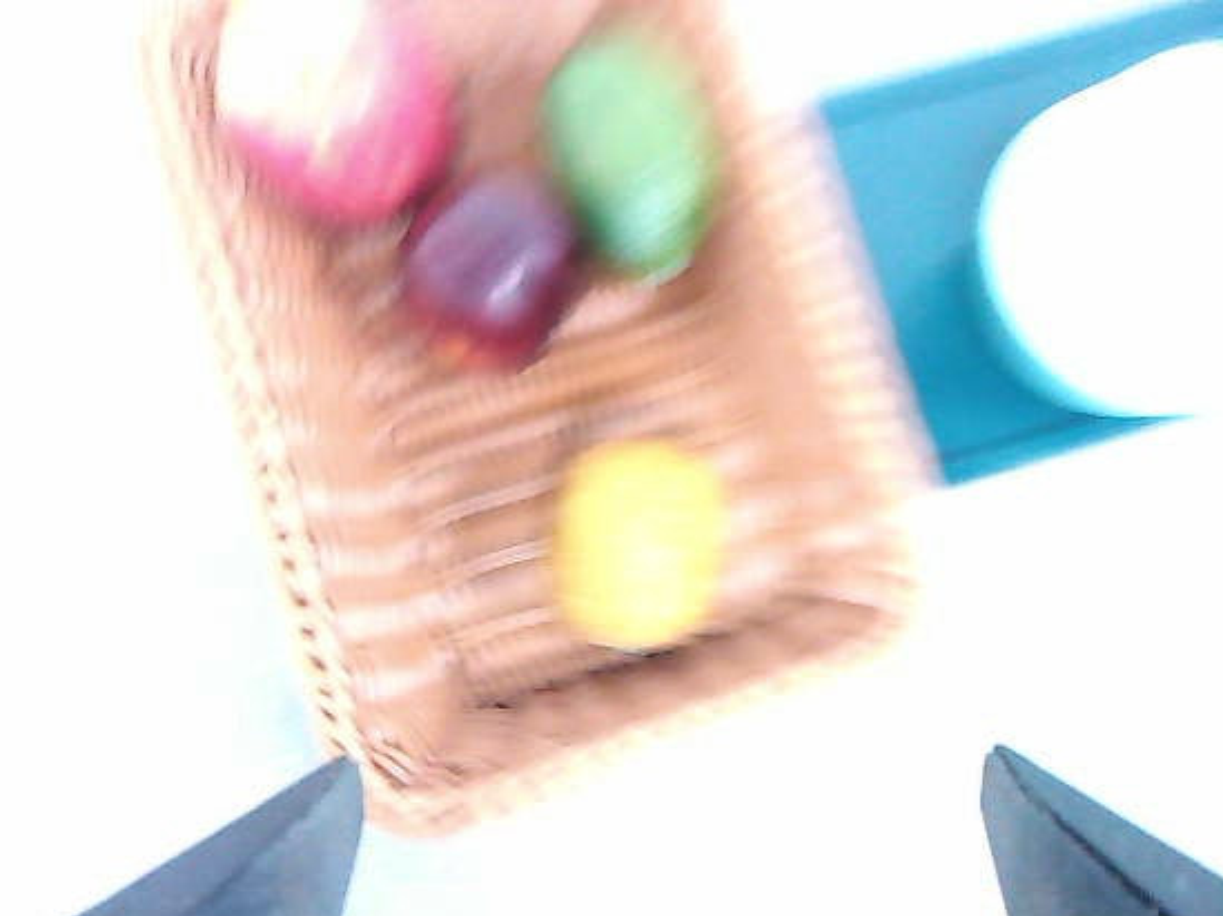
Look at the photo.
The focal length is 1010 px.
the dark red fruit at (x=493, y=255) width across (centimeters) = 5.9
the green fruit at (x=631, y=139) distance from viewpoint (centimeters) = 34.8
line length the green fruit at (x=631, y=139) to the wicker basket at (x=404, y=473) (centimeters) = 14.5
